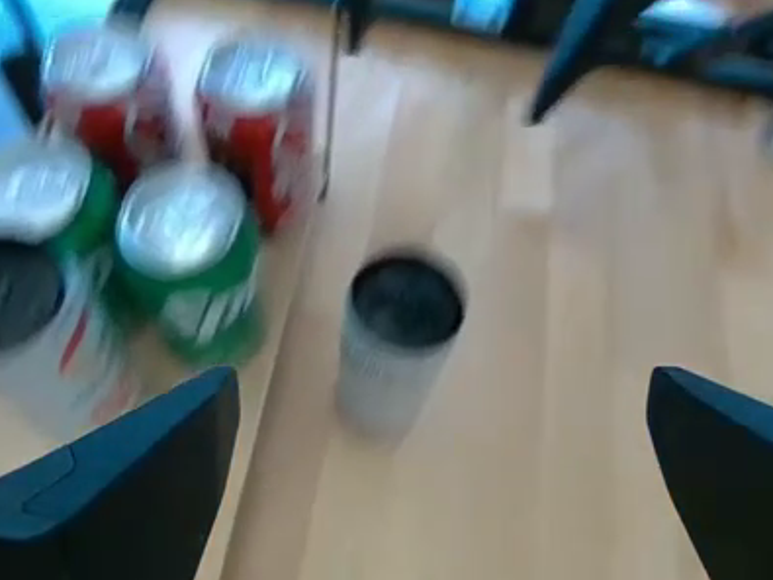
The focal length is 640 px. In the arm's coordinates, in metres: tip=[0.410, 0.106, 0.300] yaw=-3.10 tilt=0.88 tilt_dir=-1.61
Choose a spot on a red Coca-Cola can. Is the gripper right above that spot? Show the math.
Red Coca-Cola can: at (104, 67)
Spot straight below the gripper: (347, 576)
Error right in the picture ≈ -0.139 m
Error up in the picture ≈ 0.221 m
Picture right, in the arm's axes = (cos(yaw), sin(yaw)) = (cos(-3.10), sin(-3.10)) = (-0.999, -0.042)
Picture up, in the arm's axes = (-sin(yaw), cos(yaw)) = (0.042, -0.999)
Move = error right × picture right + error up × picture up = -0.139 × (-0.999, -0.042) + 0.221 × (0.042, -0.999) = (0.148, -0.215) m
New position = tip + move = (0.410, 0.106) + (0.148, -0.215) = (0.558, -0.109) m
Length of the move = √(0.148² + (-0.215)²) = 0.261 m
Lined up (within 0.02 m)? 0.261 ≥ 0.02, so no
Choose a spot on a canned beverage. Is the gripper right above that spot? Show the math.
Canned beverage: at (186, 236)
Spot straight below the gripper: (347, 576)
Error right in the picture ≈ -0.083 m
Error up in the picture ≈ 0.122 m
Picture right, in the arm's axes = (cos(yaw), sin(yaw)) = (cos(-3.10), sin(-3.10)) = (-0.999, -0.042)
Picture up, in the arm's axes = (-sin(yaw), cos(yaw)) = (0.042, -0.999)
Move = error right × picture right + error up × picture up = -0.083 × (-0.999, -0.042) + 0.122 × (0.042, -0.999) = (0.088, -0.118) m
New position = tip + move = (0.410, 0.106) + (0.088, -0.118) = (0.498, -0.012) m
Length of the move = √(0.088² + (-0.118)²) = 0.147 m
Lined up (within 0.02 m)? 0.147 ≥ 0.02, so no
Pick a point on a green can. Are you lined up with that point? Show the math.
Green can: at (40, 194)
Spot straight below the gripper: (347, 576)
Error right in the picture ≈ -0.150 m
Error up in the picture ≈ 0.138 m
Picture right, in the arm's axes = (cos(yaw), sin(yaw)) = (cos(-3.10), sin(-3.10)) = (-0.999, -0.042)
Picture up, in the arm's axes = (-sin(yaw), cos(yaw)) = (0.042, -0.999)
Move = error right × picture right + error up × picture up = -0.150 × (-0.999, -0.042) + 0.138 × (0.042, -0.999) = (0.156, -0.132) m
New position = tip + move = (0.410, 0.106) + (0.156, -0.132) = (0.566, -0.026) m
Length of the move = √(0.156² + (-0.132)²) = 0.204 m
Lined up (within 0.02 m)? 0.204 ≥ 0.02, so no
